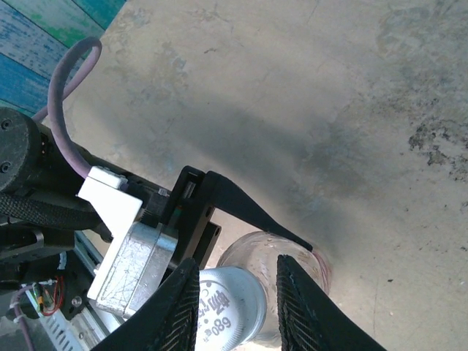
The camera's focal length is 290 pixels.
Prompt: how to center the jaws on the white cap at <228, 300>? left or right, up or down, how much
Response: left by 0.004 meters; down by 0.016 meters

